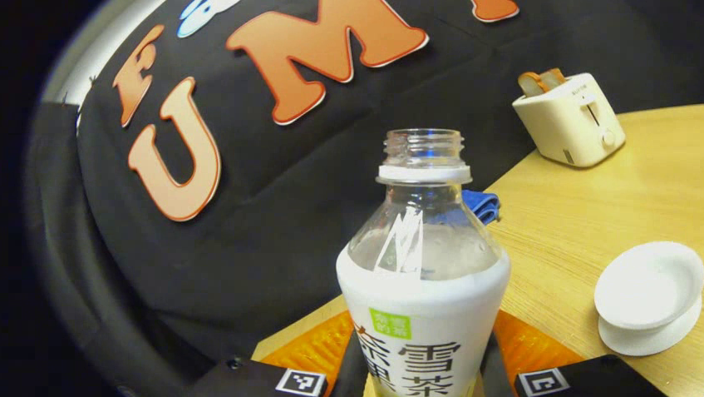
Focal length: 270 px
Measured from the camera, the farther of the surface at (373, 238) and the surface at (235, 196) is the surface at (235, 196).
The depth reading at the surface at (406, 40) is 461 mm.
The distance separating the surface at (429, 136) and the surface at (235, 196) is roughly 565 mm.
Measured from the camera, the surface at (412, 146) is 80 mm away.
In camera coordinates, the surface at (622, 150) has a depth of 231 mm.
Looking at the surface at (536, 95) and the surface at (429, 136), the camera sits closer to the surface at (429, 136).
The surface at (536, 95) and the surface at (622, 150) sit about 218 mm from each other.
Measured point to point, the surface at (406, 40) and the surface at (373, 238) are 550 mm apart.
